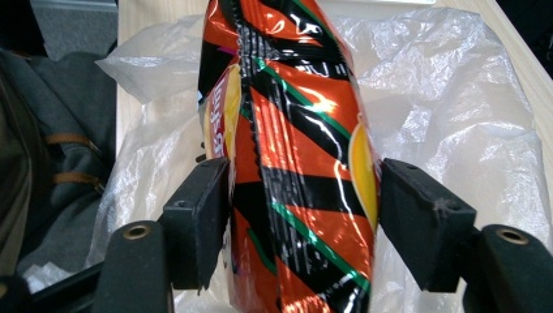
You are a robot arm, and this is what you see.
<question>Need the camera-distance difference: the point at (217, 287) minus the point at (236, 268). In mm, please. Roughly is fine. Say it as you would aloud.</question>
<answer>one hundred thirty-six millimetres</answer>
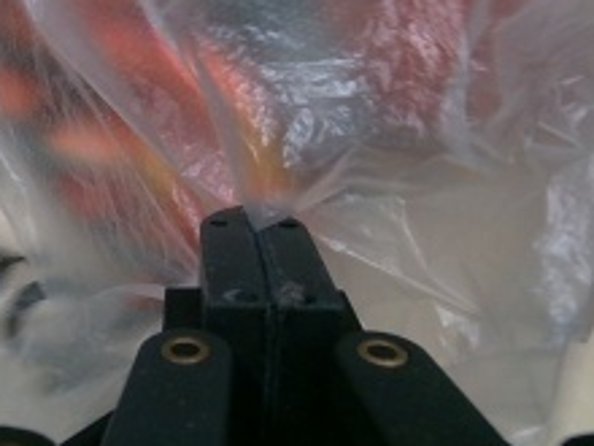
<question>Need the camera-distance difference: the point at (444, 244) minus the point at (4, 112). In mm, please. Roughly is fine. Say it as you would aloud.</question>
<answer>forty-five millimetres</answer>
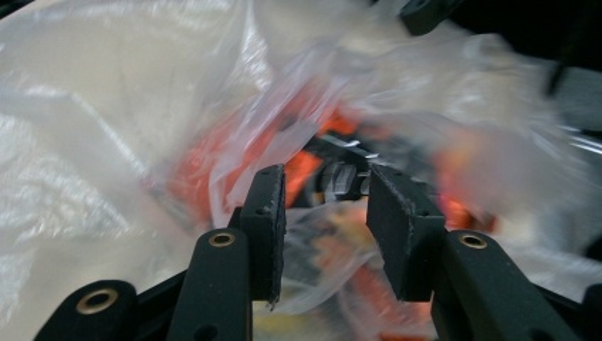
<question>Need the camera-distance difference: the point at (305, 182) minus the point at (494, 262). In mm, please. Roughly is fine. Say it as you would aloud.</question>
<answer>one hundred seventeen millimetres</answer>
